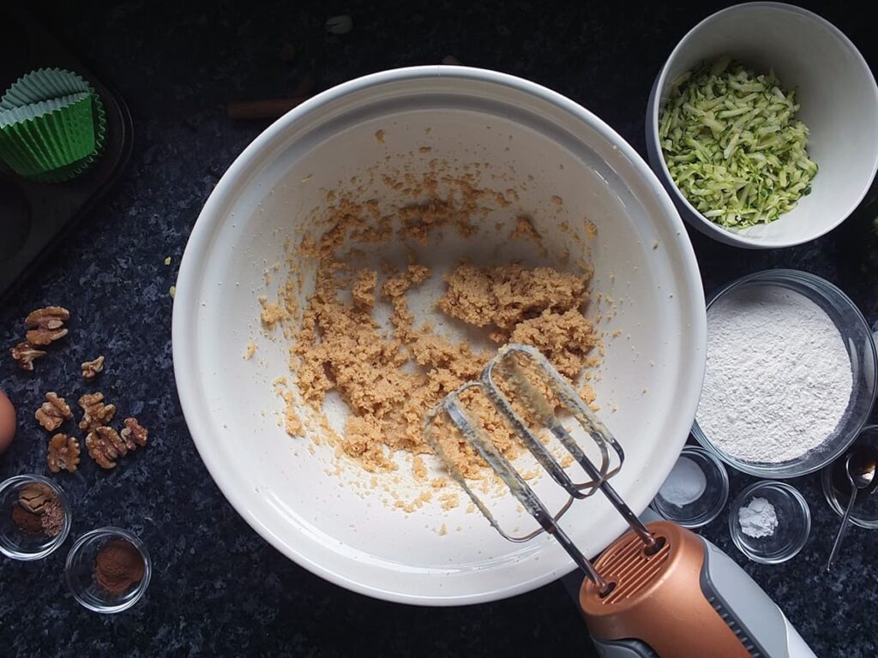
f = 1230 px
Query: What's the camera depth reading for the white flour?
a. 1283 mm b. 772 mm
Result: b
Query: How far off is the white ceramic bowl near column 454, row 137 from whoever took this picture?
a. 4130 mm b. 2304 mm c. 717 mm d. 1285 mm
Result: c
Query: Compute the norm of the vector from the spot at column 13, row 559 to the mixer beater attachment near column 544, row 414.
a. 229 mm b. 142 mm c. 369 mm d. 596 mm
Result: c
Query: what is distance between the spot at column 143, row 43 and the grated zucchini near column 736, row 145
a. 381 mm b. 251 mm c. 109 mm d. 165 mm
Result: a
